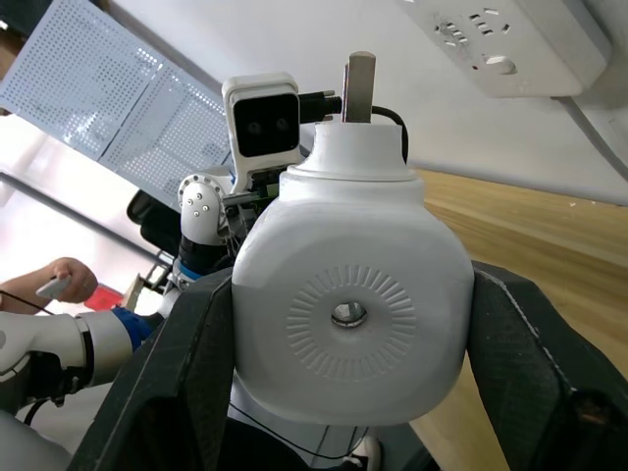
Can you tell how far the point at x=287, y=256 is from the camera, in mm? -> 85 mm
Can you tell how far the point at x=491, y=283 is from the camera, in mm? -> 83 mm
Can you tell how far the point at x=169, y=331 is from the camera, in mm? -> 69 mm
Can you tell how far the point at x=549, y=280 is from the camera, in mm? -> 362 mm
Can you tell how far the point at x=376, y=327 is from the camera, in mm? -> 90 mm
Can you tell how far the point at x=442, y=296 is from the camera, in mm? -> 86 mm
